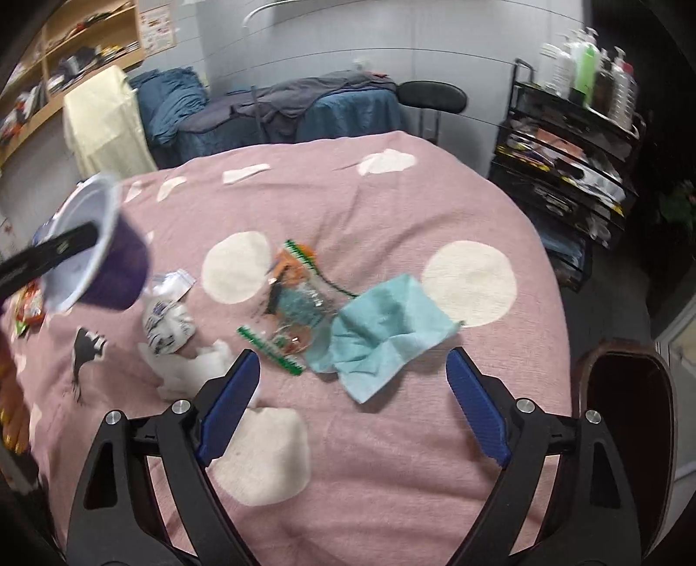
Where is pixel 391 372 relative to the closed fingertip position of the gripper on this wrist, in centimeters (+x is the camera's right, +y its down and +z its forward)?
(1.9, 1.2, 0.8)

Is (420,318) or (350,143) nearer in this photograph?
(420,318)

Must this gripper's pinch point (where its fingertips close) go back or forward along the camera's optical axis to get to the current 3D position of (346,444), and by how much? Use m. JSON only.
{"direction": "back", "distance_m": 0.019}

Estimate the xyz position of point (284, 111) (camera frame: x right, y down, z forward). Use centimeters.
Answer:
(-21.1, -52.5, 68.7)

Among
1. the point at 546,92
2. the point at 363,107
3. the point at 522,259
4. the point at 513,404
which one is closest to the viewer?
the point at 513,404

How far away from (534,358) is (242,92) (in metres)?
2.331

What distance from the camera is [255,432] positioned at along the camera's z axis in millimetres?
134

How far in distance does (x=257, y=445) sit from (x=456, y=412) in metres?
0.111

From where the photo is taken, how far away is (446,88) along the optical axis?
818mm

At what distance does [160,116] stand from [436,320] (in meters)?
2.094

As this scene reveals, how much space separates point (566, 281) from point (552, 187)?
0.743 feet

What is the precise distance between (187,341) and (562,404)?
0.264 metres

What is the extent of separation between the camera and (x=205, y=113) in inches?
43.86

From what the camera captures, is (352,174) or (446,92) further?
(446,92)

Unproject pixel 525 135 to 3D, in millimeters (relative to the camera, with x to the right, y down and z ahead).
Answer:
(371, -314, 425)

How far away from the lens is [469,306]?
0.509 ft

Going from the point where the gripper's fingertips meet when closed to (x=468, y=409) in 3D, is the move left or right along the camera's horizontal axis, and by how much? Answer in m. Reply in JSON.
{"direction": "right", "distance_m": 0.042}

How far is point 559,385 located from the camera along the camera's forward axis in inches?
4.58

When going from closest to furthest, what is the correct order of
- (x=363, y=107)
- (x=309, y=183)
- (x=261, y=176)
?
(x=309, y=183), (x=261, y=176), (x=363, y=107)

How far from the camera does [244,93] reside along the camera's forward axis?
4.540 feet

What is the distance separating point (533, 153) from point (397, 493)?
0.597m

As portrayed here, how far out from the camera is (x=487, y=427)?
6.9 cm

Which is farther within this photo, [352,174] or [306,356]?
[352,174]

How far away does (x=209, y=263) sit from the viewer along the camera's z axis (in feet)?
0.723

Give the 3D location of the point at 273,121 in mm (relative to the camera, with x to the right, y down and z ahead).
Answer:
(-251, -504, 712)

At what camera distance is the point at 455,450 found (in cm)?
9.4

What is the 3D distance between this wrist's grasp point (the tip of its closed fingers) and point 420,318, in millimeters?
44
